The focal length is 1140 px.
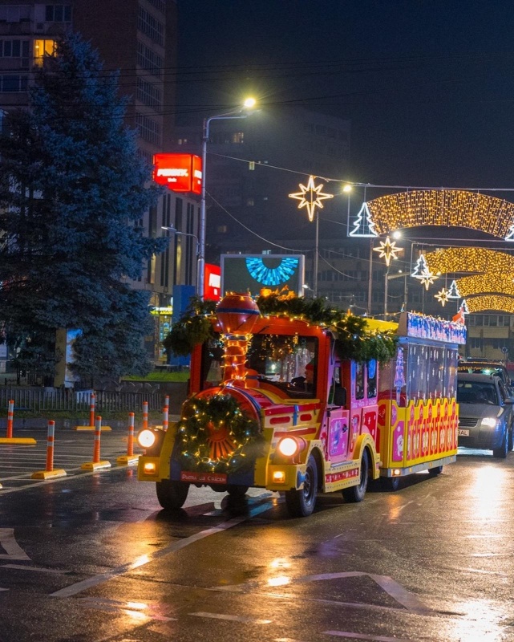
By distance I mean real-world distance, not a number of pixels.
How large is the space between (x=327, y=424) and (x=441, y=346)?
19.8 ft

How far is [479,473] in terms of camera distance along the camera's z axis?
20516 mm

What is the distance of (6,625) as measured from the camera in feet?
24.0

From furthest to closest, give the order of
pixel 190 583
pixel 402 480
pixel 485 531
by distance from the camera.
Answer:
pixel 402 480, pixel 485 531, pixel 190 583

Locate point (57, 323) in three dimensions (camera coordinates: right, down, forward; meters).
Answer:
(-6.07, 0.09, 34.53)

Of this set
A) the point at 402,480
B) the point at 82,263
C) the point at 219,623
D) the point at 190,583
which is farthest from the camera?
the point at 82,263

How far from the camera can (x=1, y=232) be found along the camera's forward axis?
51.3 metres

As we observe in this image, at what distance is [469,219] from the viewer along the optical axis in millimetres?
35188

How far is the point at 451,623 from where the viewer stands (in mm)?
7809

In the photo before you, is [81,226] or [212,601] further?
[81,226]

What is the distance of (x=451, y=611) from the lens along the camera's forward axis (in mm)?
8219

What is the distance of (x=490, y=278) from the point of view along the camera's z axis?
56.9 metres

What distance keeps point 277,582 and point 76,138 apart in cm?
2829

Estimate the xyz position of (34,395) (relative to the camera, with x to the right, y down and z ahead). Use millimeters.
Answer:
(-6304, 2098, 32125)

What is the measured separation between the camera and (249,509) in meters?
14.2

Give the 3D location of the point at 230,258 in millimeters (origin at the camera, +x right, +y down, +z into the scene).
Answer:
(-980, -2331, 42062)

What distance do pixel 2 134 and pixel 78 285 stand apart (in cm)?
574

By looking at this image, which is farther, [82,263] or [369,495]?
[82,263]

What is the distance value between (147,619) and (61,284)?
91.8 ft

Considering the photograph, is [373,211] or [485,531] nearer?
[485,531]

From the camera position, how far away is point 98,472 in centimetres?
1844

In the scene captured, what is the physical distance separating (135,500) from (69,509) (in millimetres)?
1357

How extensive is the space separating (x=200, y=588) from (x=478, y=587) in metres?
2.27
